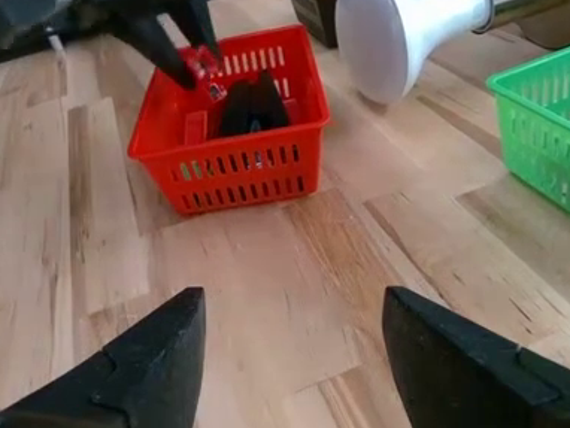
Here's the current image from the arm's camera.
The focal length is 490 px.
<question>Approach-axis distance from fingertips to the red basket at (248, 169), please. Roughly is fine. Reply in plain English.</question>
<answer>Roughly 7 in.</answer>
